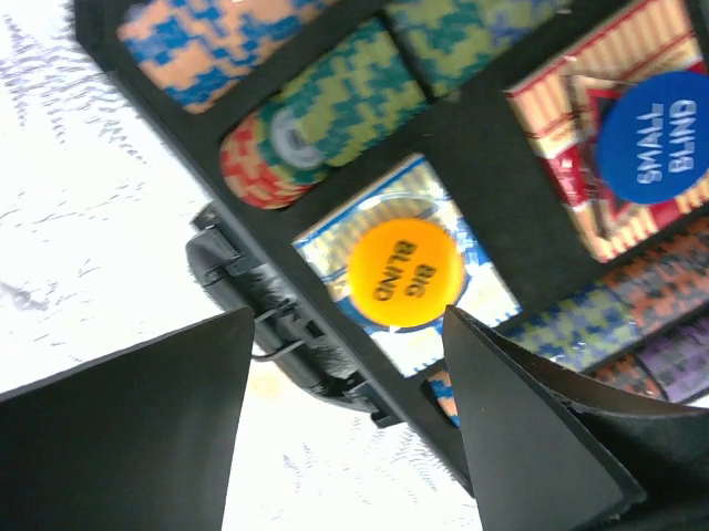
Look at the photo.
Input: If the end effector travels 0.1 m straight along where it's pointed, does it stop short of the blue disc near (654, 137)? Yes or no?
Output: no
Input: Determine the left-right offset of the blue disc near (654, 137) from the fingertips. I need it in metres. Use signs: + is right.
Output: +0.117
Input: How far ahead of the fingertips is the yellow disc near (404, 268), measured along the gripper's pointing direction? I need it in metres.
Output: 0.032
Input: How far is the yellow disc near (404, 268) laterally from where the fingertips are? I need it in metres. Use signs: + is right.
Output: +0.024
